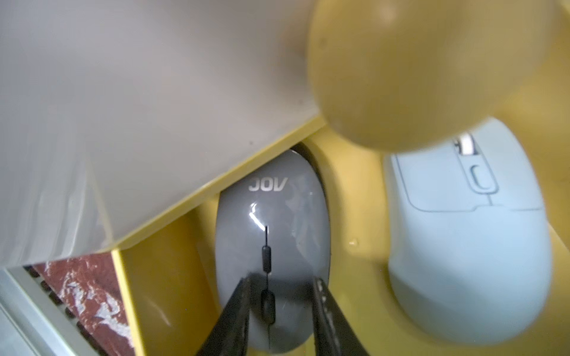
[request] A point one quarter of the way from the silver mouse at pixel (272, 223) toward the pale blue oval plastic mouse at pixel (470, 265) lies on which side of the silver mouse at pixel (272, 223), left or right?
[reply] right
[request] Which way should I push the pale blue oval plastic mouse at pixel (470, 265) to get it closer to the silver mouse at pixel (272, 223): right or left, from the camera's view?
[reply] left
